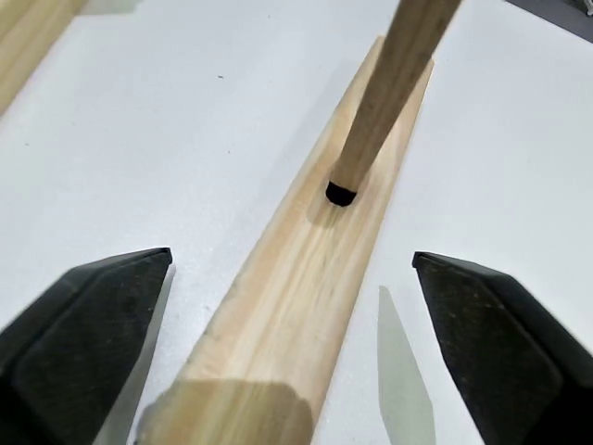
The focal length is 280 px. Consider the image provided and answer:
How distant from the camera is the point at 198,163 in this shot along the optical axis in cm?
13.0

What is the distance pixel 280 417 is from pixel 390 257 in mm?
77

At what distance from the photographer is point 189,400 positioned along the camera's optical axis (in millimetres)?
84

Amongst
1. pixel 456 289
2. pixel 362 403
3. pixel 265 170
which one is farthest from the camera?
pixel 265 170

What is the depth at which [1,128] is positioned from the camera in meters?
0.12

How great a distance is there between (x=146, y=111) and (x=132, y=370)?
116 millimetres

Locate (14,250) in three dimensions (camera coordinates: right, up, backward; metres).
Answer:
(-0.102, -0.005, -0.101)

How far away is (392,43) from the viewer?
6.6 centimetres

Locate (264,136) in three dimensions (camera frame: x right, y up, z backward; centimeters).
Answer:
(-1.5, 5.0, -14.0)

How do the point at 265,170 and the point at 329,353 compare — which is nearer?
the point at 329,353

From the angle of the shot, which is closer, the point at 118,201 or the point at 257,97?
the point at 118,201

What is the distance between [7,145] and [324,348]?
6.06 inches

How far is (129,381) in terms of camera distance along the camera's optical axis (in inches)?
3.41

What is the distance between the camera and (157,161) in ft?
0.42

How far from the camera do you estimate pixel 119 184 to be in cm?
11.7

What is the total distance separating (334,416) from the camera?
3.75 inches

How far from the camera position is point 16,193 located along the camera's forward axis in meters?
0.11

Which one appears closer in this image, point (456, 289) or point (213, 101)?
point (456, 289)

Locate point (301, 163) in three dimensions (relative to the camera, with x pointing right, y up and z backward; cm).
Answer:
(0.3, 3.6, -13.6)

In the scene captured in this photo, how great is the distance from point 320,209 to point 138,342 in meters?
0.07

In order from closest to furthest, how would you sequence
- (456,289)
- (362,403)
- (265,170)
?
(456,289), (362,403), (265,170)

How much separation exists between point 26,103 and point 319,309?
0.16 metres

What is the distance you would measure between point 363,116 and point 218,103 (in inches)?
3.65
